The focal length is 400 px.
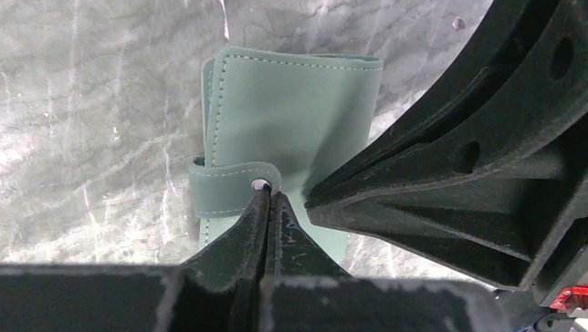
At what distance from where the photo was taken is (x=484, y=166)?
92mm

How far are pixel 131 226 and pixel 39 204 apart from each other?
36mm

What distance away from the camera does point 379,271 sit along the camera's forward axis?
0.253m

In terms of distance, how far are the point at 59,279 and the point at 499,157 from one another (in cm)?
8.6

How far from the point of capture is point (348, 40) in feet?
0.565

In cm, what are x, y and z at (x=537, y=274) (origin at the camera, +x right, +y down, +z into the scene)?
(7.6, 3.4, 12.4)

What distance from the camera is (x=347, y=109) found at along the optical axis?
0.151 metres

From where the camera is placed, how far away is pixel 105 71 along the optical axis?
0.454ft

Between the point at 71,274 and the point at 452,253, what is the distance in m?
0.133

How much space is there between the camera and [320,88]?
5.66 inches

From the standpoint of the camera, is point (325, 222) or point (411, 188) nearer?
point (411, 188)

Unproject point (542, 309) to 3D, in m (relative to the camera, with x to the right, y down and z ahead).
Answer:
(0.234, 0.135, 0.374)

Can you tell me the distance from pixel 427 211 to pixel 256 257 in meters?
0.069

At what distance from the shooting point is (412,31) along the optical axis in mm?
184

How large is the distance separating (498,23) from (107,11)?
0.121 meters

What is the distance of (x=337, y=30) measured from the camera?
0.168m

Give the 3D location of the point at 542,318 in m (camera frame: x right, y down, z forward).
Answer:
(0.236, 0.144, 0.376)

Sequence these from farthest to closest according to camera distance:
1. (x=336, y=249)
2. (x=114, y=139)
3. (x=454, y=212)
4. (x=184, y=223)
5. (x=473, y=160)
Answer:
(x=336, y=249) → (x=184, y=223) → (x=114, y=139) → (x=454, y=212) → (x=473, y=160)

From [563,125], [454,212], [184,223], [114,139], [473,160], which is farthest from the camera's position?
[184,223]

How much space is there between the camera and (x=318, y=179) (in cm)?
16.3

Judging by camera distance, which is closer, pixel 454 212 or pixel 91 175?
pixel 454 212

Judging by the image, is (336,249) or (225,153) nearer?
(225,153)
